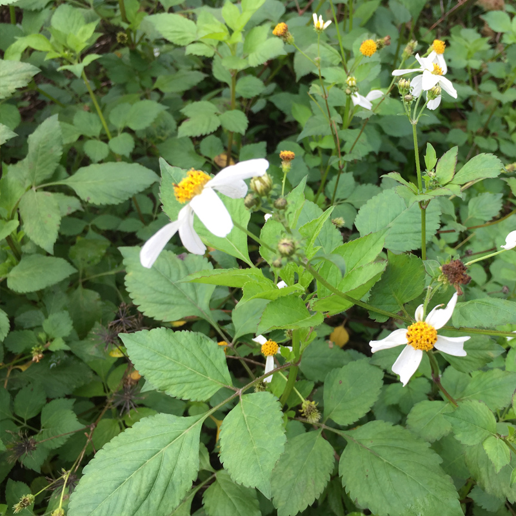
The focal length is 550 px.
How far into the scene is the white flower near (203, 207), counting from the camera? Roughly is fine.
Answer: 123 mm
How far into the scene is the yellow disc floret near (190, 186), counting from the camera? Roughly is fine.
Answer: 130 mm
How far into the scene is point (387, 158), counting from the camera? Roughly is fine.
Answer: 282 mm
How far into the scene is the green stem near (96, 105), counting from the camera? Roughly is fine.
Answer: 233 mm
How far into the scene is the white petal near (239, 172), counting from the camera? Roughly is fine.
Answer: 121 mm
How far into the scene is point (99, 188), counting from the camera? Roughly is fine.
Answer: 212 mm
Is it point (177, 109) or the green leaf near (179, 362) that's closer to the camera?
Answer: the green leaf near (179, 362)
